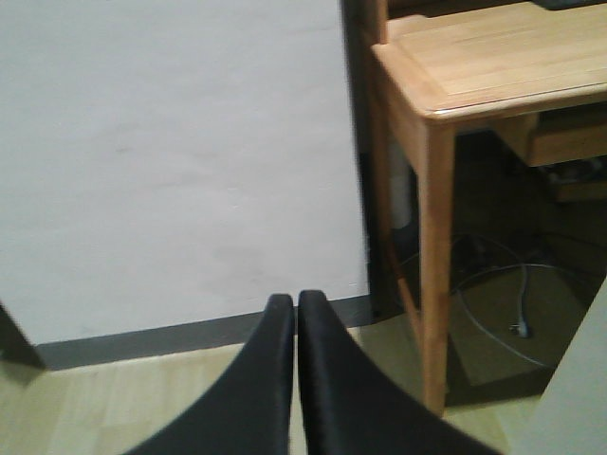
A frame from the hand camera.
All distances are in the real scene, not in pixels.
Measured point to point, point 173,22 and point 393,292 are 92.7 centimetres apart.
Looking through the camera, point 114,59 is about 82.3 centimetres away.
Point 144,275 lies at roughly 111.3 centimetres from the camera.
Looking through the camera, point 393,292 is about 135.5 centimetres away.
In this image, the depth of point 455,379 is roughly 111.6 centimetres.
